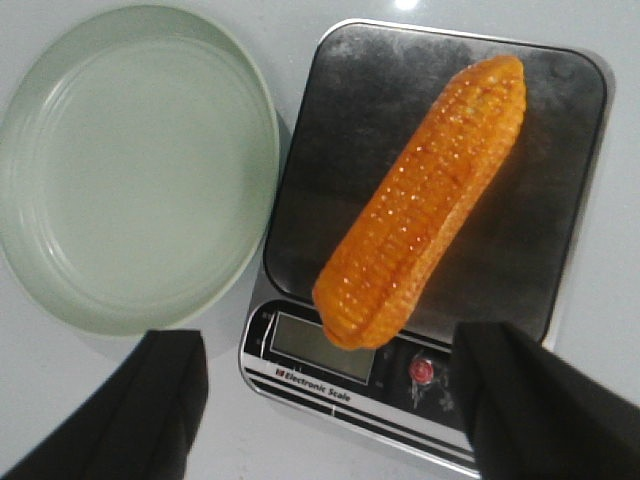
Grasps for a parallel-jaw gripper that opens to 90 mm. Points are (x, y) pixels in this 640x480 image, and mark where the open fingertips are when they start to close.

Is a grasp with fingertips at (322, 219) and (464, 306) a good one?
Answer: Yes

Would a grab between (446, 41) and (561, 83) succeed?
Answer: No

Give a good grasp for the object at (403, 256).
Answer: [[367, 176], [483, 242]]

